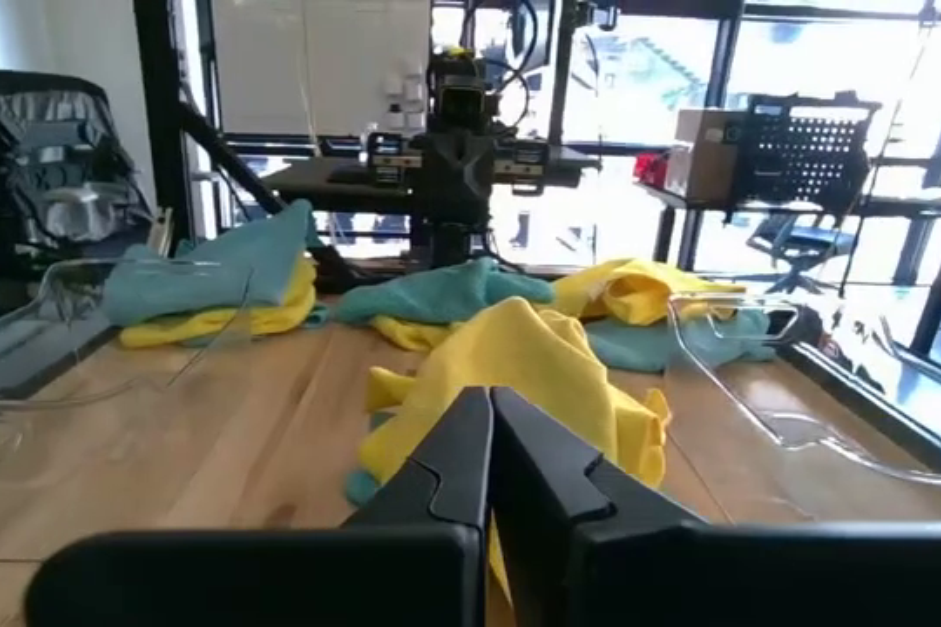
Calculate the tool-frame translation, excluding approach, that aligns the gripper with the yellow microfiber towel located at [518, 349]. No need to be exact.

4 centimetres right; 9 centimetres down

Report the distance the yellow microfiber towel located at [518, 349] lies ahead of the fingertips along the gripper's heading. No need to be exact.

23 centimetres

